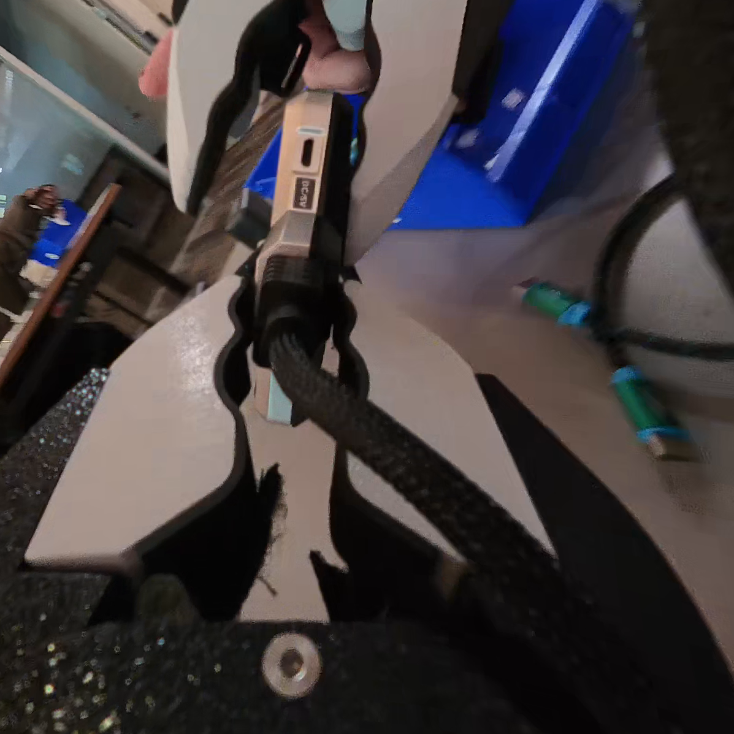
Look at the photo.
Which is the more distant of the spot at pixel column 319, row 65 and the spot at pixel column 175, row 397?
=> the spot at pixel column 319, row 65
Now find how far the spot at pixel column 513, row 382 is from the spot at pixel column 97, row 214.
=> 1.706 meters
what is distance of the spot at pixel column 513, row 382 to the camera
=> 0.288 meters
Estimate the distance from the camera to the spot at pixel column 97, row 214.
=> 1.548 meters
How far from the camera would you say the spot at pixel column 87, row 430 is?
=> 0.076 meters
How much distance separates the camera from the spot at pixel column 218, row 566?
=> 0.076 meters
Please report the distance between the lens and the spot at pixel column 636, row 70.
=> 0.335 meters
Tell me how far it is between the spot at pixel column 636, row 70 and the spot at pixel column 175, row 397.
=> 0.379 meters
